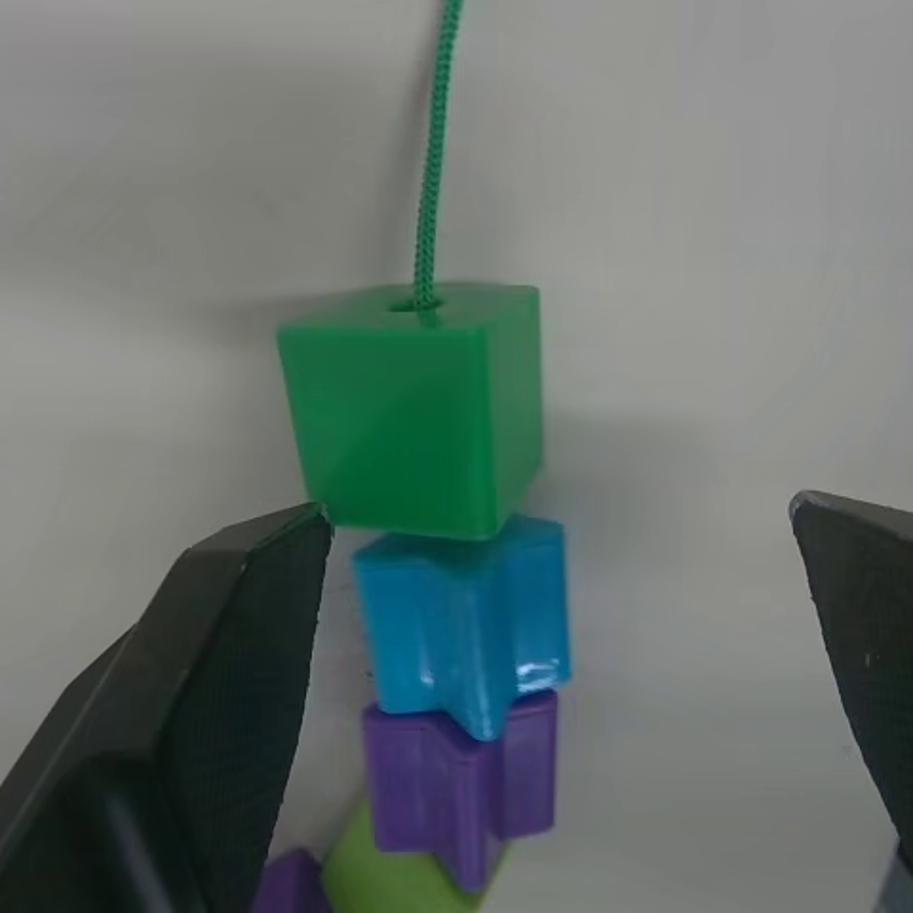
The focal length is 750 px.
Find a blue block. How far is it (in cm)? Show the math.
Pixel: (463, 622)
Opposite edges: (370, 648), (566, 619)
Apparent size = √((566 - 370)² + (648 - 619)²) = 198 px
Physical size ≈ 3.3 cm
Distance from the camera = focal length × physical size / apparent size = 750 × 3.3 / 198 = 12.5 cm
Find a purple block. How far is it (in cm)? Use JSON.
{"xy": [459, 794], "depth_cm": 12.5}
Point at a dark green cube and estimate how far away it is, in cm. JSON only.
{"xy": [415, 404], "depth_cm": 9.4}
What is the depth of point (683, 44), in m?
0.109
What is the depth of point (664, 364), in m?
0.126
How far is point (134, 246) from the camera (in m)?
0.116
